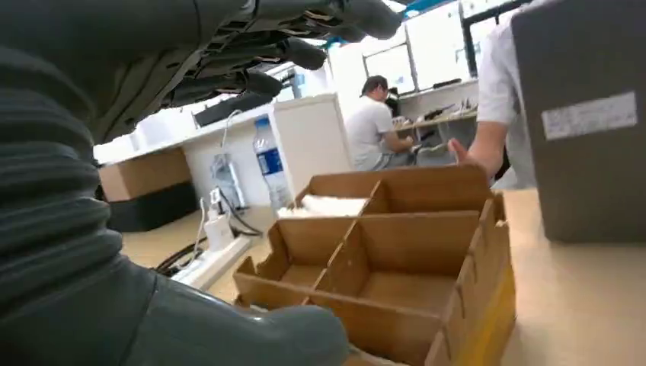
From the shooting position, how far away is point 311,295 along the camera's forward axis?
0.23 m

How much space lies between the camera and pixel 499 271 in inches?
8.94

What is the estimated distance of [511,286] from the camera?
0.25 metres

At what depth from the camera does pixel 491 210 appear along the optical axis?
0.22 m

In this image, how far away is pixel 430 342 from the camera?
183 millimetres

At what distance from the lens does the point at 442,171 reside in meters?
0.27

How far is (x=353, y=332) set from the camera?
0.22m

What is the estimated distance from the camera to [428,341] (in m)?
0.18

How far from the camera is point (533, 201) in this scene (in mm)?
483
